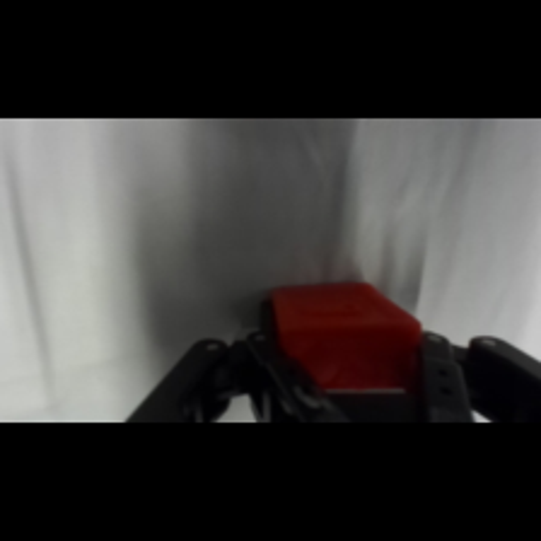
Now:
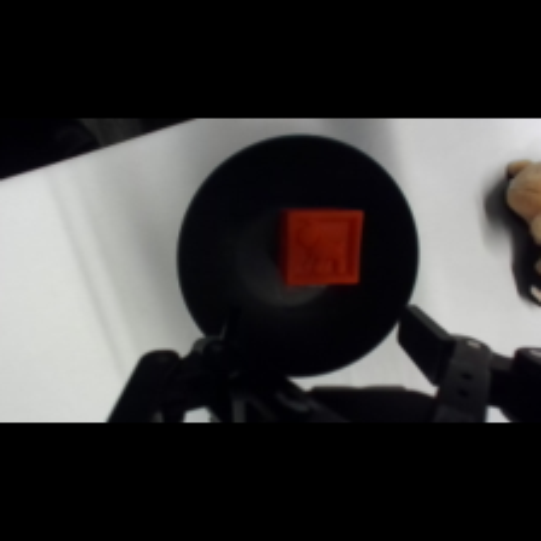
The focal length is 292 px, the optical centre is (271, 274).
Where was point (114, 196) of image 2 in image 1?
out of view
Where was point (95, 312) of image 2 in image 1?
out of view
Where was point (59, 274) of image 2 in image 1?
out of view
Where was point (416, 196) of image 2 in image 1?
out of view
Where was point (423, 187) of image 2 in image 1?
out of view
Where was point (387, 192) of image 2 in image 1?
out of view
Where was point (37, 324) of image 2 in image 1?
out of view
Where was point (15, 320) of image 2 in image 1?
out of view
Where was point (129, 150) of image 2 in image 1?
out of view
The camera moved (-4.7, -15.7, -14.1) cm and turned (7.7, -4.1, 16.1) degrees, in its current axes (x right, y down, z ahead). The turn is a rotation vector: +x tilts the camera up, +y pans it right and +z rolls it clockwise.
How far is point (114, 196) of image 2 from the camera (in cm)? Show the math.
Same point in image 1: out of view, so can't triangulate
Depth ≈ 25.1 cm
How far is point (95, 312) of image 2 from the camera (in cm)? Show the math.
Same point in image 1: out of view, so can't triangulate
Depth ≈ 26.1 cm
